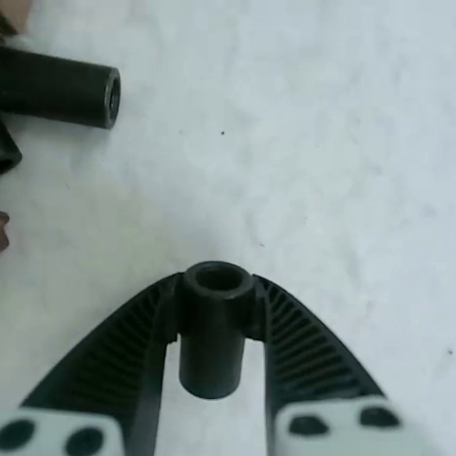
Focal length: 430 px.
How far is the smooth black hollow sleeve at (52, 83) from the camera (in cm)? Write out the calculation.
Actual span ≈ 1.8 cm
Endpoints: (46, 117), (57, 58)
Span in pixels = √((57 − 46)² + (117 − 58)²) = 60 px
Depth = focal length × actual span ÷ span in pixels = 430 × 1.8 ÷ 60 = 12.9 cm
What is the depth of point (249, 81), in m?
0.145
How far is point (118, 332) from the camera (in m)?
0.102
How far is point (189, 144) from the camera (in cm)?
14.4
